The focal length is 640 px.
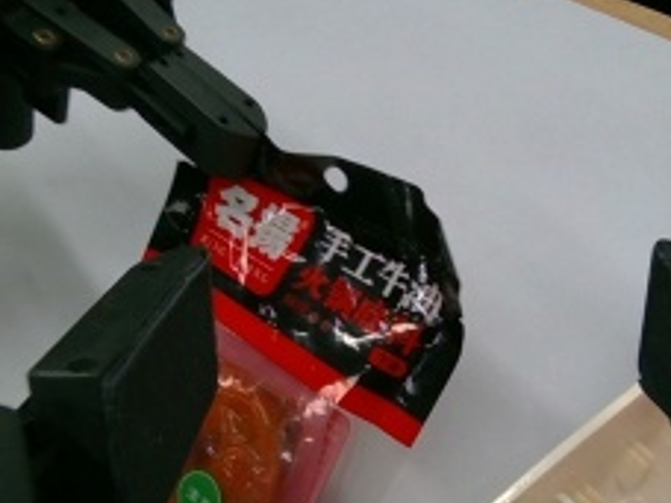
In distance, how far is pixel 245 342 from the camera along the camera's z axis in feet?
0.67

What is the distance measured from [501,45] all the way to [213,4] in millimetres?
232

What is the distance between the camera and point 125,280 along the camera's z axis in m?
0.09

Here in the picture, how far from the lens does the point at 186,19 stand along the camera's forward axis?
0.50m

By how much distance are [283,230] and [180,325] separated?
0.12m

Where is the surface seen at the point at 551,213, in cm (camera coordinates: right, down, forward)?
(11.1, -2.0, 32.1)

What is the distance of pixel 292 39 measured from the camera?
0.47 meters

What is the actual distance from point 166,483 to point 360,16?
463 millimetres

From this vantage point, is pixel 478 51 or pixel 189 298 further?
pixel 478 51

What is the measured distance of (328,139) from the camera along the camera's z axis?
1.233 ft

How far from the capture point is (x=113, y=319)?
7.6 centimetres

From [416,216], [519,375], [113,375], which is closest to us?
[113,375]

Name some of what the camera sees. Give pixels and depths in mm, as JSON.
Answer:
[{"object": "packet", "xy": [328, 283], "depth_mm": 193}]

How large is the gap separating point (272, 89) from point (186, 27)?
0.388ft

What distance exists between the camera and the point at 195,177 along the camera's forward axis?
220 mm

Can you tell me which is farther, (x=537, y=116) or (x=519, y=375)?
(x=537, y=116)

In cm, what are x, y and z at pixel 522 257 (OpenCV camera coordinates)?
(8.9, 0.3, 30.0)

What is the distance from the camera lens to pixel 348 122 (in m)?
0.39
